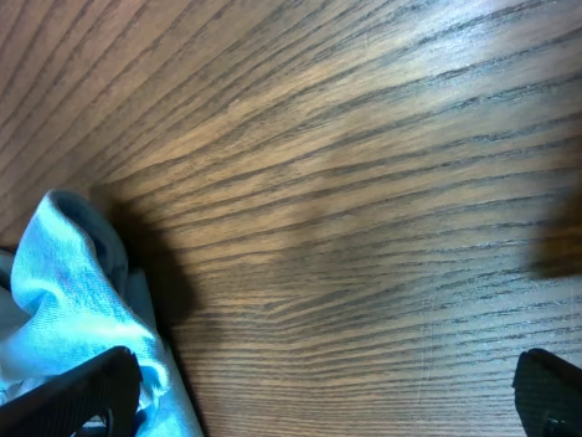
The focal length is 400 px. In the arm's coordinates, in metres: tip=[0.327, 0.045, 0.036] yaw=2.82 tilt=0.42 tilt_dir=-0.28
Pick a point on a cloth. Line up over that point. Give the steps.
Cloth: at (36, 309)
Where the gripper would land: (384, 273)
Gap right in the picture ≈ -0.149 m
Gap up in the picture ≈ -0.040 m
Picture right, in the arm's axes = (cos(yaw), sin(yaw)) = (cos(2.82), sin(2.82)) = (-0.949, 0.316)
Picture up, in the arm's axes = (-sin(yaw), cos(yaw)) = (-0.316, -0.949)
Move = gap right · picture right + gap up · picture up = -0.149 · (-0.949, 0.316) + (-0.040) · (-0.316, -0.949) = (0.154, -0.009) m
New position = tip + move = (0.327, 0.045) + (0.154, -0.009) = (0.481, 0.036) m
Length of the move = √(0.154² + (-0.009)²) = 0.154 m
Already lined up (within 0.02 m)? 0.154 ≥ 0.02, so no
